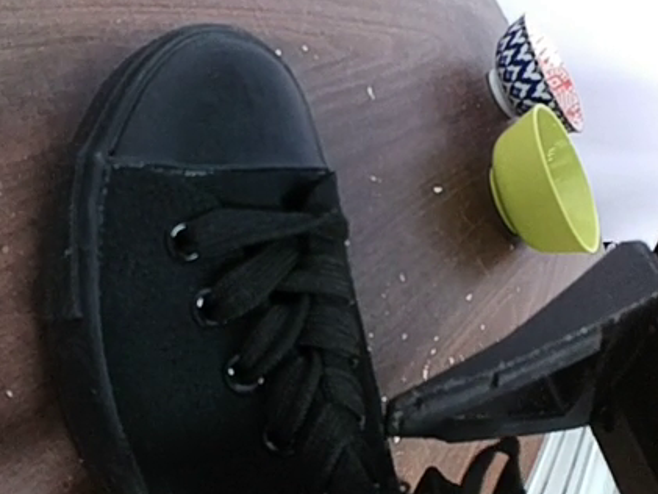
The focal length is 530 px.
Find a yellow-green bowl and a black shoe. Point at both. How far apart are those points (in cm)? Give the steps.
Yellow-green bowl: pixel (539, 183), depth ≈ 31.6 cm
Black shoe: pixel (219, 394), depth ≈ 11.5 cm
Difference across the image ≈ 16.8 cm
Depth difference = 31.6 − 11.5 = 20.1 cm
Distance = √(difference across the image² + depth difference²) = √(16.8² + 20.1²) = 26.2 cm
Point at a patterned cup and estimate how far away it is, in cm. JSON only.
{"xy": [529, 77], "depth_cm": 38.3}
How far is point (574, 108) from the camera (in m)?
0.455
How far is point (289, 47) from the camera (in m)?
0.229
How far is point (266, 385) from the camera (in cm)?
11.9
